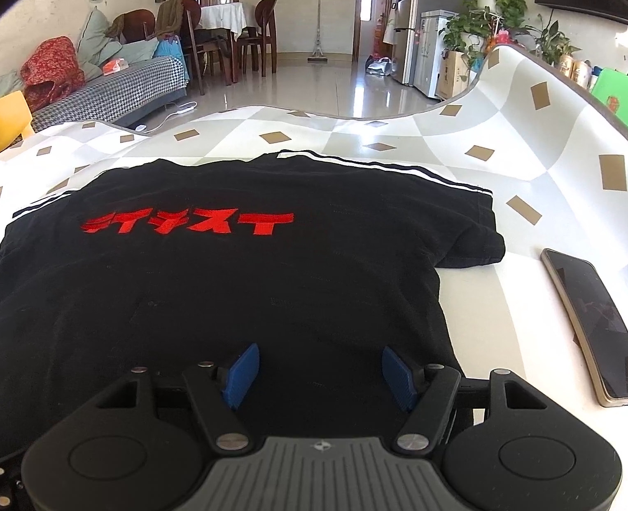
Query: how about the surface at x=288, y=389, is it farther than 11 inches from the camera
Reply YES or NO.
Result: NO
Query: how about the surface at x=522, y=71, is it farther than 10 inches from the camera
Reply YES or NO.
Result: YES
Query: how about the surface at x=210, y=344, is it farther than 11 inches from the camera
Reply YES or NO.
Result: NO
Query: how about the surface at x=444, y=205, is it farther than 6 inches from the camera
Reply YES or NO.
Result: YES
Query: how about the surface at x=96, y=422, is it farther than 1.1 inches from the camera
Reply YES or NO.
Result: YES
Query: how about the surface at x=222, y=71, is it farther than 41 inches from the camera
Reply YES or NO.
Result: YES
